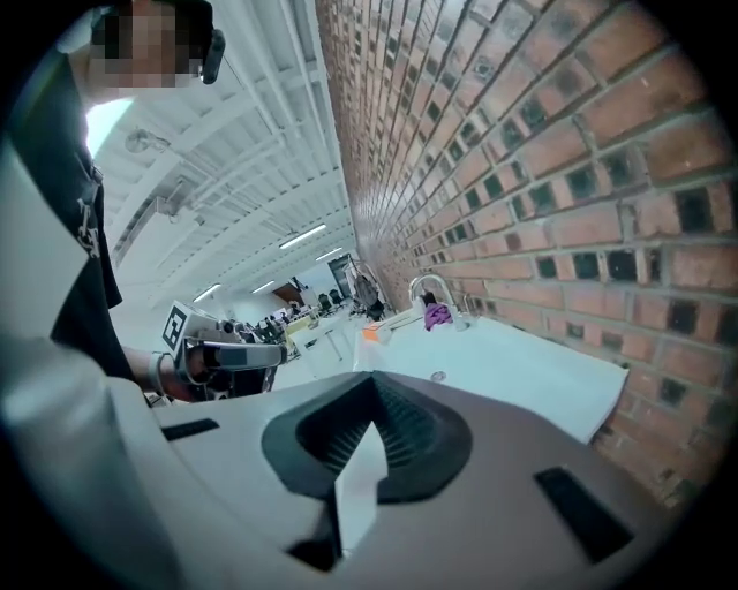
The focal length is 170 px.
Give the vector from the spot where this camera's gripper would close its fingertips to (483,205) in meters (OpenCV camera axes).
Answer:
(0.270, -0.250, 0.234)

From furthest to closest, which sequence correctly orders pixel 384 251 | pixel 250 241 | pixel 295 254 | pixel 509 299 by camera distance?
pixel 295 254, pixel 250 241, pixel 384 251, pixel 509 299

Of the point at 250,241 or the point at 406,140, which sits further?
the point at 250,241

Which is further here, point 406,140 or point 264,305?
point 264,305

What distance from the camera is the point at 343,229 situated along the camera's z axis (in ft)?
15.884

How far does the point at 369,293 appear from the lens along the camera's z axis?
282.3 cm

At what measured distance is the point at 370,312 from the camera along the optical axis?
118.54 inches

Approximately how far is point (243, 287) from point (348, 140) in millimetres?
5550

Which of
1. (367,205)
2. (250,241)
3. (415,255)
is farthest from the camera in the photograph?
(250,241)

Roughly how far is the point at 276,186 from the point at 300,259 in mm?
2812

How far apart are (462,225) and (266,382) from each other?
57.4 cm

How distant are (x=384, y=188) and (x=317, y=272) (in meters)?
4.641

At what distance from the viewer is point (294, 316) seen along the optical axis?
5.185 meters

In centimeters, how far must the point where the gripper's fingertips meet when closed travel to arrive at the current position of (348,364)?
279.5

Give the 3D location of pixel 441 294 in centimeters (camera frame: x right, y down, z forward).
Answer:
(35.4, 2.2, 83.8)

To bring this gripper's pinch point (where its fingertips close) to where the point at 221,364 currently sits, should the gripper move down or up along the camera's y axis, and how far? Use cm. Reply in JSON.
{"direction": "down", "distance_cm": 3.3}

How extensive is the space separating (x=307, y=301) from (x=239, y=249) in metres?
2.442

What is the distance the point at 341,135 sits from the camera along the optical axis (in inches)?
46.38

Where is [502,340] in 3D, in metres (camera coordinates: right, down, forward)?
(0.365, 0.140, 0.406)

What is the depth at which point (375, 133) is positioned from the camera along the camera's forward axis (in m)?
0.646

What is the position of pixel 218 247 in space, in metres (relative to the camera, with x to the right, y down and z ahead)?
(-3.069, -0.866, 2.798)

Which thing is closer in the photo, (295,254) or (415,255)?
(415,255)

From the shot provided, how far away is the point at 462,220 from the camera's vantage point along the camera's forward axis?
440 millimetres

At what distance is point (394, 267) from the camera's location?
168.3 cm

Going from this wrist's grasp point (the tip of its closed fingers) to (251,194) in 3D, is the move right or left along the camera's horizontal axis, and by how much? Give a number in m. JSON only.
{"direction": "left", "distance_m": 1.822}

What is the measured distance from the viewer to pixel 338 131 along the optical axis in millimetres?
1234

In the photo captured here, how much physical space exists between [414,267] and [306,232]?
342.9cm
